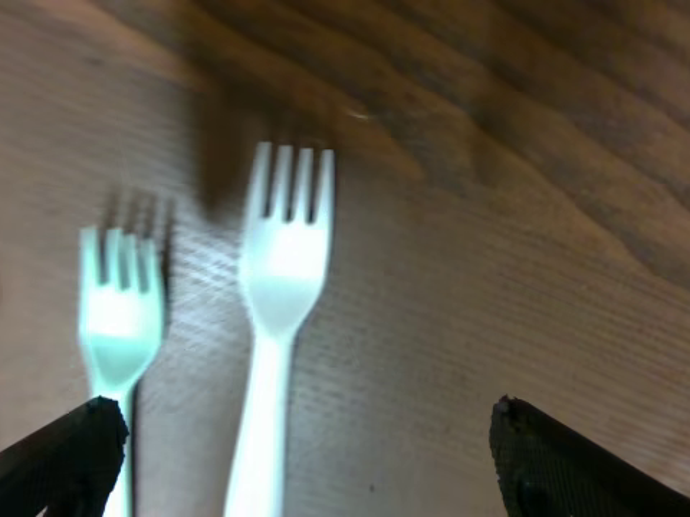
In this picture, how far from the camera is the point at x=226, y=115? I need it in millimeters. 122 millimetres
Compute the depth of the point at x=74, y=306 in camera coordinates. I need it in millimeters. 141 millimetres
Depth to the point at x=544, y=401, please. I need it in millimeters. 169 millimetres
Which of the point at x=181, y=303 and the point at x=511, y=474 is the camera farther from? the point at x=181, y=303
